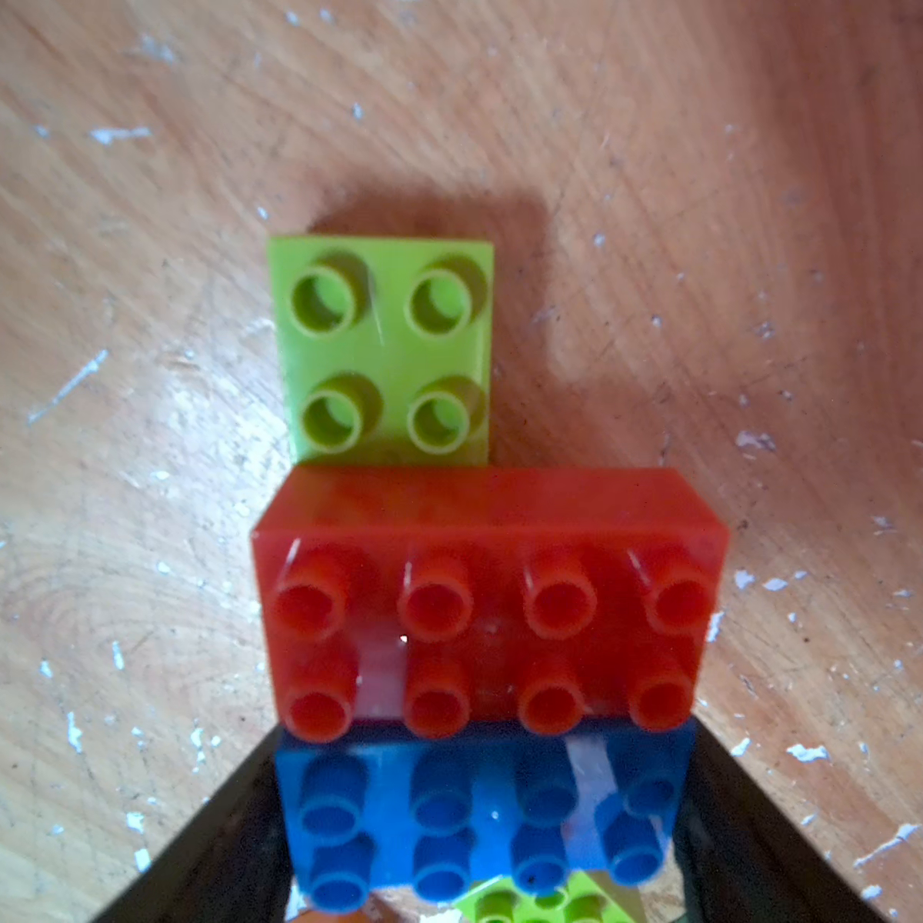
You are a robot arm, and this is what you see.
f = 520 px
Tell me how much farther the gripper must advance to line up with the lime brick at x=384, y=305.
=> 0.013 meters
In order to align with the blue lego brick at x=404, y=790, should the arm translate left or right?
=> left
Does the end effector have to travel left to line up with the lime brick at x=384, y=305? Answer yes or no.
=> yes
how far up or down should you move the gripper, in its own frame, to line up on the lime brick at x=384, y=305?
=> 0.072 meters up
